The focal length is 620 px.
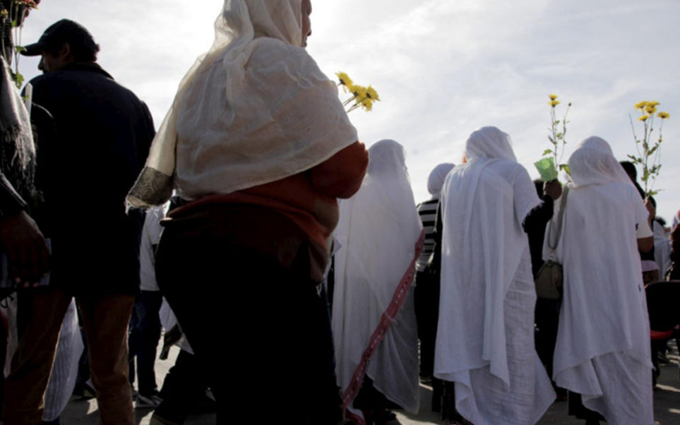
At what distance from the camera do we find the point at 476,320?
13.5ft

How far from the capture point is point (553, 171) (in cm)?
433

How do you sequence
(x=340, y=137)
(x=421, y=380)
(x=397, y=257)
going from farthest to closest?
(x=421, y=380), (x=397, y=257), (x=340, y=137)

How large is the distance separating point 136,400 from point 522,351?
3.63m

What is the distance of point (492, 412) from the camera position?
3926mm

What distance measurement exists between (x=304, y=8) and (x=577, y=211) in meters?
3.00

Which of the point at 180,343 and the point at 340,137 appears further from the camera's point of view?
the point at 180,343

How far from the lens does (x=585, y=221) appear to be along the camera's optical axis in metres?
4.40

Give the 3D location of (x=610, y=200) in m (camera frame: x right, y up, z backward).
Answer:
(1.90, 0.09, -4.36)

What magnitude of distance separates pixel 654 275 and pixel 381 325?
391cm

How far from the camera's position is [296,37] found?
81.6 inches

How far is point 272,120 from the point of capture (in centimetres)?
179

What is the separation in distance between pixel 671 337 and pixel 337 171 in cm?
570

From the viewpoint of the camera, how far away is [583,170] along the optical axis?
4500mm

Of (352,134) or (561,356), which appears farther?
(561,356)

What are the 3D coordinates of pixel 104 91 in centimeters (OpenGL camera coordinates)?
(-112, 57, -295)

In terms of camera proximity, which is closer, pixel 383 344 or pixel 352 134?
pixel 352 134

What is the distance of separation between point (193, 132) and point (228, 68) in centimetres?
22

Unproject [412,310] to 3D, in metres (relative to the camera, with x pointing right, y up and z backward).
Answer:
(0.58, -0.78, -4.95)

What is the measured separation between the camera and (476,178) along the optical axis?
167 inches

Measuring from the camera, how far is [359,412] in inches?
172

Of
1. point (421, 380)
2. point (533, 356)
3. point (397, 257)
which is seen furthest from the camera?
point (421, 380)

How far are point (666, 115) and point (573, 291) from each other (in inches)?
120
